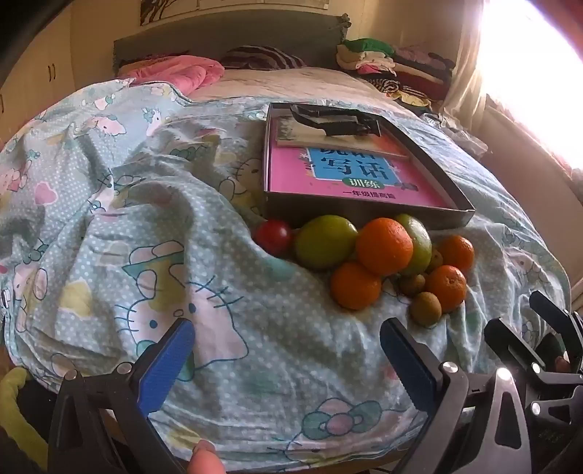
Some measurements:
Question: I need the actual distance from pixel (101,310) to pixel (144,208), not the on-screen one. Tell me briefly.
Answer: From pixel (101,310) to pixel (144,208) it is 10.5 centimeters.

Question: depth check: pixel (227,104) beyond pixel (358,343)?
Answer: Yes

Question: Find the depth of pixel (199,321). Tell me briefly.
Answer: The image puts pixel (199,321) at a depth of 12.9 centimeters.

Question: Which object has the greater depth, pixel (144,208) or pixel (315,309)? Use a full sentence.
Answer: Of the pair pixel (144,208) and pixel (315,309), the one farther out is pixel (144,208).

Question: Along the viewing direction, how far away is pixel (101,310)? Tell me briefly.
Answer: Pixel (101,310) sits 11.8 centimeters from the camera.

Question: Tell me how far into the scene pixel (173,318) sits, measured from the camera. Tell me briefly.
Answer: The scene depth at pixel (173,318) is 14.0 centimeters.

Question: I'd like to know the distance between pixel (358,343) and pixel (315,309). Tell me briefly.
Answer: As the crow flies, pixel (358,343) to pixel (315,309) is 3.8 centimeters.

